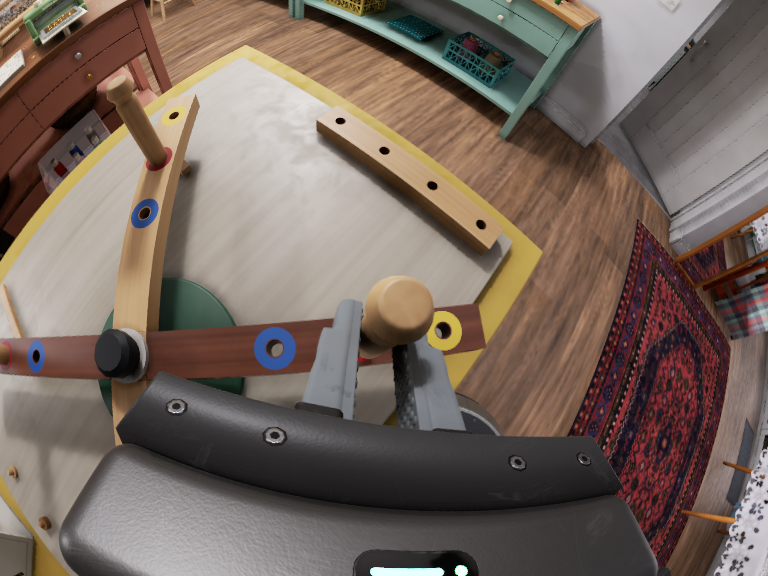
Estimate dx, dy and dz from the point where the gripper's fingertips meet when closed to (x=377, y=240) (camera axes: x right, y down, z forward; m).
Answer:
(-0.003, -0.060, 0.140)

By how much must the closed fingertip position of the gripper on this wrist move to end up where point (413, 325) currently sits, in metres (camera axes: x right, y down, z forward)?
(0.011, -0.006, -0.061)

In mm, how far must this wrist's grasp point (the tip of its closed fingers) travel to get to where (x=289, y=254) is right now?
153

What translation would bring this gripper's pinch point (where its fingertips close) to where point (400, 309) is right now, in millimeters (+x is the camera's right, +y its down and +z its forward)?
(8, -11, -61)

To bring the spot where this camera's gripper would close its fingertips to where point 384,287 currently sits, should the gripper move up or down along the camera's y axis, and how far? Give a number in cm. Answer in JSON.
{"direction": "up", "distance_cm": 1.7}

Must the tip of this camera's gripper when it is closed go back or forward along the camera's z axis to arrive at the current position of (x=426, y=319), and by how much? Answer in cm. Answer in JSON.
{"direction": "back", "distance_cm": 6.0}

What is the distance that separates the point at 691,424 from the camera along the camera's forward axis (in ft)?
4.140

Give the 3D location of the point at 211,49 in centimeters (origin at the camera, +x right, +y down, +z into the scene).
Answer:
(-110.9, -153.4, 147.2)

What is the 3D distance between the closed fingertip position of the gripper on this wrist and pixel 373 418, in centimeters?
12.8

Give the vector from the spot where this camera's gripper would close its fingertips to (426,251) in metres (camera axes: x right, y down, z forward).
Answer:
(0.042, -0.051, 0.145)

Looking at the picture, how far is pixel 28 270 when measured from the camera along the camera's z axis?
8.33 inches

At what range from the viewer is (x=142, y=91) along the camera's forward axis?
1116mm

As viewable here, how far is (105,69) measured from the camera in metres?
0.627

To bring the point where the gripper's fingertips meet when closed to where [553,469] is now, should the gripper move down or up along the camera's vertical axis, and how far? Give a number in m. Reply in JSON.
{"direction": "down", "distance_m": 0.024}

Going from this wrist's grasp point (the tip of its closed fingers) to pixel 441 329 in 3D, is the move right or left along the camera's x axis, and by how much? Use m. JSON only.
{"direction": "right", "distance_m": 0.044}

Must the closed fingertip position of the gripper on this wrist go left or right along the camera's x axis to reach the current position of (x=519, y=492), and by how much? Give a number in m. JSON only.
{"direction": "right", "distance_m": 0.030}

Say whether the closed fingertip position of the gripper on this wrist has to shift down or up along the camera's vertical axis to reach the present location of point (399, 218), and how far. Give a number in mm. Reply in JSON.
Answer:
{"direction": "up", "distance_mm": 83}

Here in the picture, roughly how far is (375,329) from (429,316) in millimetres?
16

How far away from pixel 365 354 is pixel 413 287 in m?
0.073

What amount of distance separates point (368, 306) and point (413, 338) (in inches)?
0.64
